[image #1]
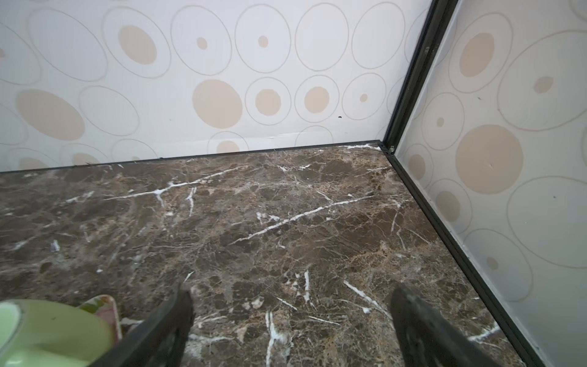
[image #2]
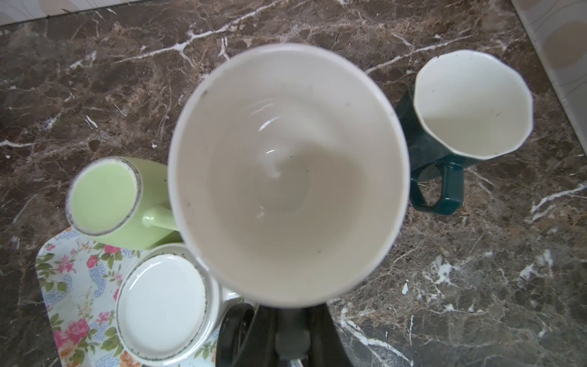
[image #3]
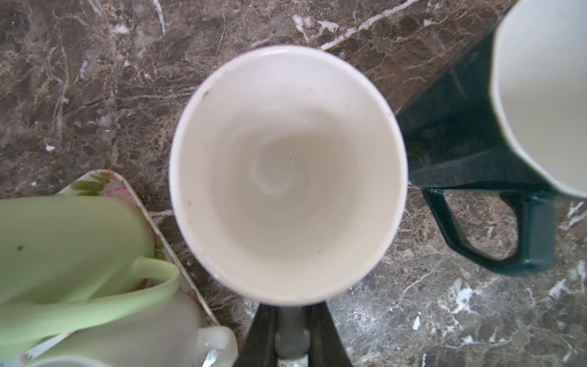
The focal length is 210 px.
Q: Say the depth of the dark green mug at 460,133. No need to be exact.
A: roughly 10 centimetres
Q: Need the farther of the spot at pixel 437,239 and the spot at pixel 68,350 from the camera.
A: the spot at pixel 437,239
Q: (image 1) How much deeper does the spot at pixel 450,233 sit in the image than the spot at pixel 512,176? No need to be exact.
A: roughly 11 centimetres
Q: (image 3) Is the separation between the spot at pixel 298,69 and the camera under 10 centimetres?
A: yes
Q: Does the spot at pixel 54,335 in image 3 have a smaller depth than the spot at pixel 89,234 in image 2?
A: yes
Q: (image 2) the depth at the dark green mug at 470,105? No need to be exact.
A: roughly 18 centimetres
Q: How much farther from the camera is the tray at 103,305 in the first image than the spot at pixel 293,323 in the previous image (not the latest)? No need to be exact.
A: 19 centimetres
